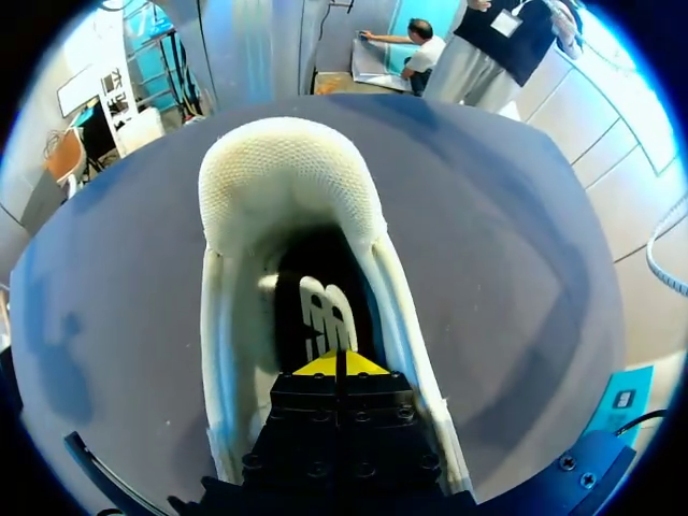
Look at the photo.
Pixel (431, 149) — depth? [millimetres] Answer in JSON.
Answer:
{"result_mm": 224}
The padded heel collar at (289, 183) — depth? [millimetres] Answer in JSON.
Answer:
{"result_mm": 53}
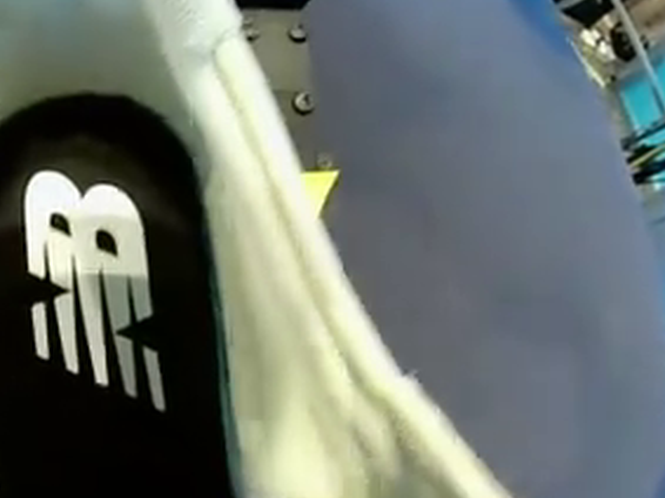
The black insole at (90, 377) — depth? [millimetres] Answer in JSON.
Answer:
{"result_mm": 99}
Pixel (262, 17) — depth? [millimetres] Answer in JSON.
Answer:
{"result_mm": 117}
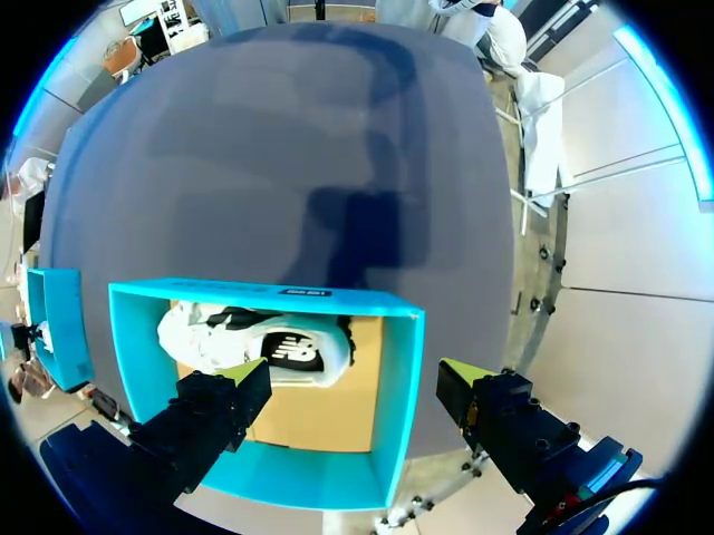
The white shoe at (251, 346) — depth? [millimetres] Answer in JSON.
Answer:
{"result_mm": 221}
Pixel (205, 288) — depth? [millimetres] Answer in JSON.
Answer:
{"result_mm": 231}
